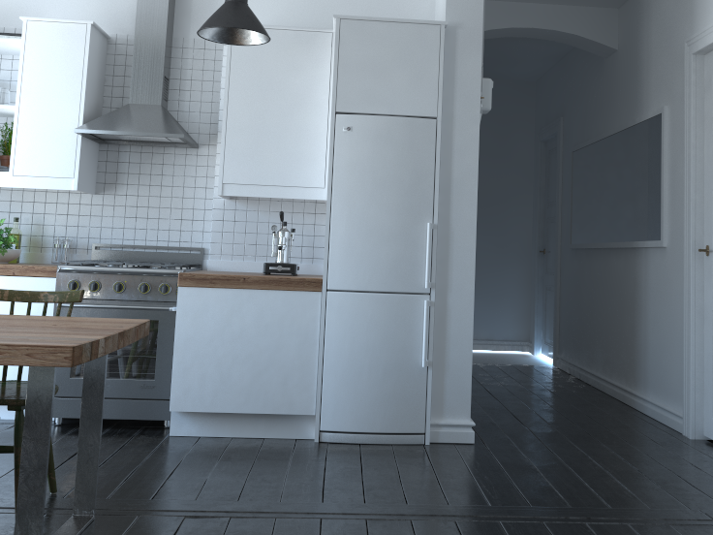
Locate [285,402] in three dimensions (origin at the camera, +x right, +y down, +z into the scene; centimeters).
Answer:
(-38, 72, 479)

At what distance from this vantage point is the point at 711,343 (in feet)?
16.5

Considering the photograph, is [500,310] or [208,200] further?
[500,310]

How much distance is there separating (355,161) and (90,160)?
1.79 metres

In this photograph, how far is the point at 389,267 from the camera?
15.6ft

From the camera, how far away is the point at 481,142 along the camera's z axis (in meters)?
9.66

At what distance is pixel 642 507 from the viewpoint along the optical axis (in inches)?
146

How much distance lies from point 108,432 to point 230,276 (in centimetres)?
107

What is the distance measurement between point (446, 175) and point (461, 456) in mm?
1525

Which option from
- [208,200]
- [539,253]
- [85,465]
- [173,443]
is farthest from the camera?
[539,253]

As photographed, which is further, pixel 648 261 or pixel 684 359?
pixel 648 261

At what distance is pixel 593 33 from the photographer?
665 centimetres

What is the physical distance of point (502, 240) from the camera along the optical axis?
9.69m

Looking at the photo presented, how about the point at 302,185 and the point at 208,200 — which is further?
the point at 208,200

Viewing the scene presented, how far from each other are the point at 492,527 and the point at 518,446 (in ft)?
4.91

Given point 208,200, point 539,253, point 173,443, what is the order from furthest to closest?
point 539,253
point 208,200
point 173,443

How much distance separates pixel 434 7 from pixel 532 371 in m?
3.87

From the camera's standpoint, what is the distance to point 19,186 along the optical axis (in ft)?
17.1

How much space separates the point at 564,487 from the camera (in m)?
4.01

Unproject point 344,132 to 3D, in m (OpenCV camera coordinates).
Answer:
(-0.07, -0.76, 4.76)

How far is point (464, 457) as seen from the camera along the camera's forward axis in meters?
4.52

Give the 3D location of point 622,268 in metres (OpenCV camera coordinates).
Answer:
(2.05, 0.02, 6.51)

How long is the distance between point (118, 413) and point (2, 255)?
3.87 ft
